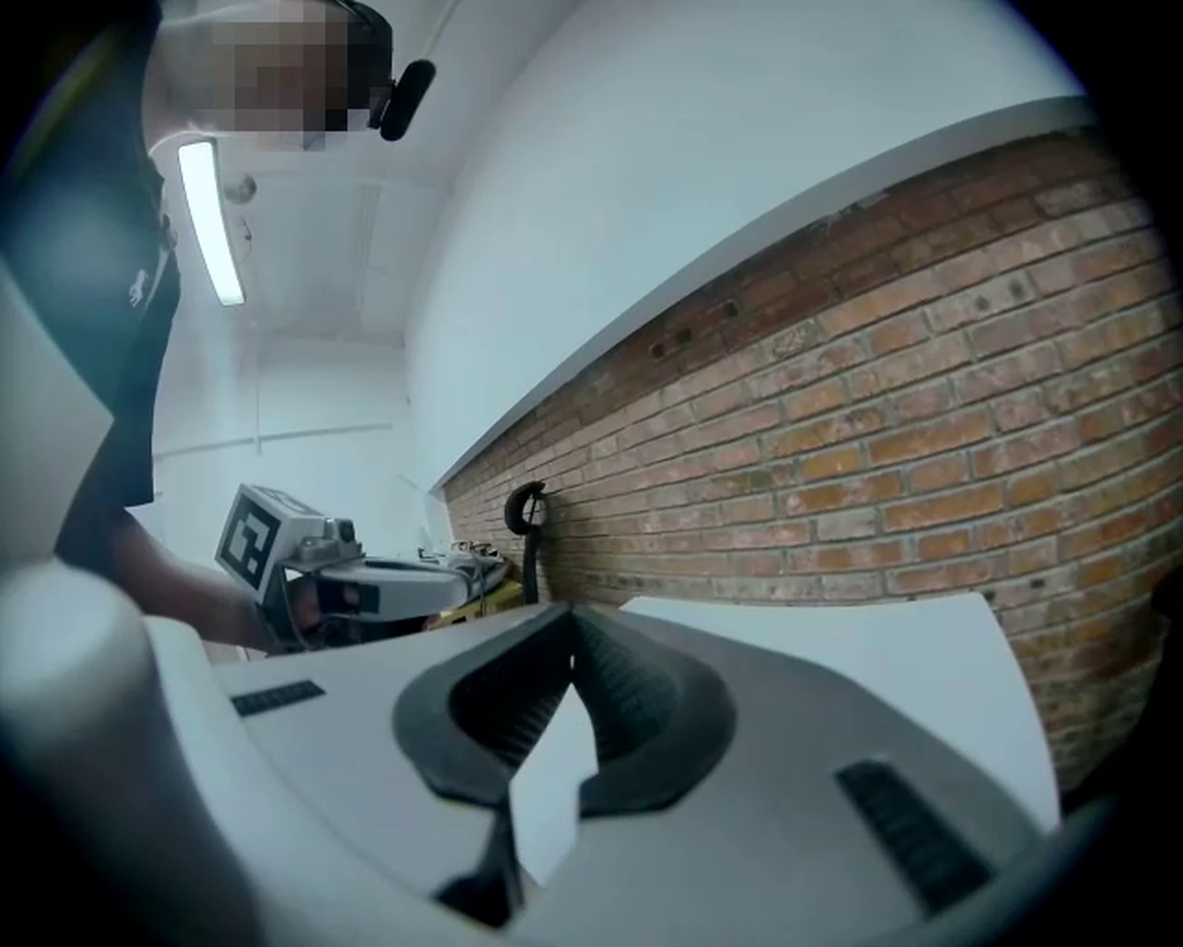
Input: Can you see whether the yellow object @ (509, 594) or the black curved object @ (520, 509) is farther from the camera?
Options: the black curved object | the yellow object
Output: the yellow object
